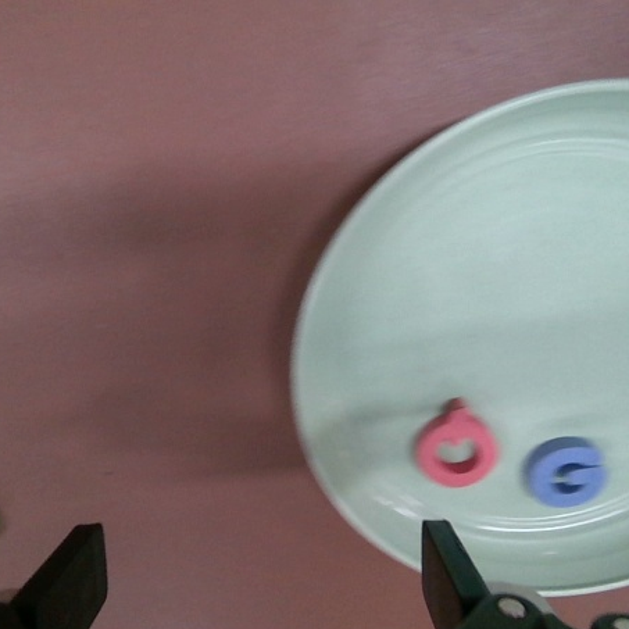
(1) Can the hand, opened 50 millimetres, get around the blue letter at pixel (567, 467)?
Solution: yes
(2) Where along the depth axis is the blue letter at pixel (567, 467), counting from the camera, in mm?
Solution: 226 millimetres
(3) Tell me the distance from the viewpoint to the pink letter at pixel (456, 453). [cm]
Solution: 22.9 centimetres
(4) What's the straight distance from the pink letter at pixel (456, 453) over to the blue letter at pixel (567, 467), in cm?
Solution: 4.7 centimetres
